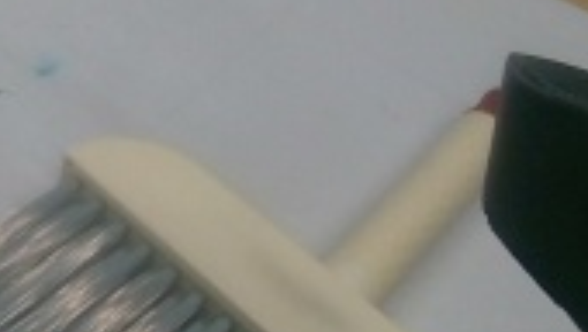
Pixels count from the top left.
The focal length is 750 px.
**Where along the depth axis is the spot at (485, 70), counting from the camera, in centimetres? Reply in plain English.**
The z-distance from the camera to the spot at (485, 70) is 36.4 cm.

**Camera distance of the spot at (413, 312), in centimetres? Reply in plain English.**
The camera is separated from the spot at (413, 312) by 24.4 cm.

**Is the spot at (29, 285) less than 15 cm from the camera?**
No

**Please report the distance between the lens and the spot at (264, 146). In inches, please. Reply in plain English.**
The estimated depth of the spot at (264, 146) from the camera is 10.8 in.

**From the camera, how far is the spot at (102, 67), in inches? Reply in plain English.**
The spot at (102, 67) has a depth from the camera of 10.7 in.

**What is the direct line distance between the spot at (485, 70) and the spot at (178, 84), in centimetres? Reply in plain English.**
The spot at (178, 84) lies at a distance from the spot at (485, 70) of about 15.6 cm.

